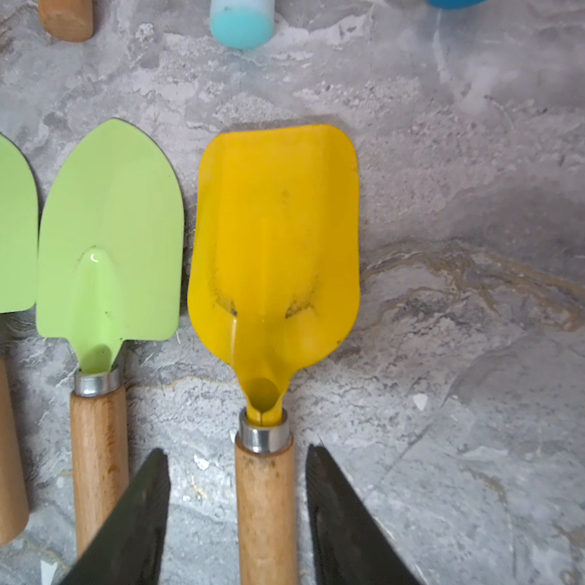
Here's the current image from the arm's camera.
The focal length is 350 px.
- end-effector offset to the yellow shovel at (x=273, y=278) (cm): right by 1, up by 3 and forward by 5
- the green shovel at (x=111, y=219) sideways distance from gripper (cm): left by 6
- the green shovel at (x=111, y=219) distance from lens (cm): 16
